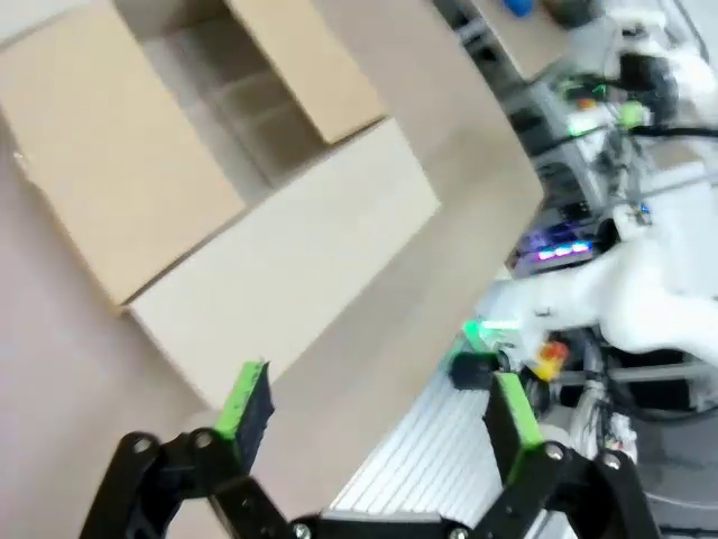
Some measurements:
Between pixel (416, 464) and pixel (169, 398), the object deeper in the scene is pixel (416, 464).
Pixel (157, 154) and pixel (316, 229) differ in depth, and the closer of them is pixel (157, 154).
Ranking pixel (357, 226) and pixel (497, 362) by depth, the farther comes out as pixel (497, 362).
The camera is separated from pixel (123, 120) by 26.3 centimeters.
